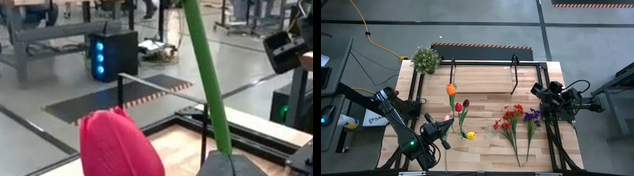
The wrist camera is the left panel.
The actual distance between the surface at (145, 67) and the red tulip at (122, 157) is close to 4.2 metres.
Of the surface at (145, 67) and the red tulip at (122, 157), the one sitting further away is the surface at (145, 67).
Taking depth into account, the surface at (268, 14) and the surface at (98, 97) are 3.2 metres apart.
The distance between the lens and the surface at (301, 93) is 1.7 metres.
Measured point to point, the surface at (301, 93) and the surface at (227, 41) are 3.5 metres apart.
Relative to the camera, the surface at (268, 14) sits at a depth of 5.4 metres.
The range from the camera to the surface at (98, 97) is 3.5 metres.
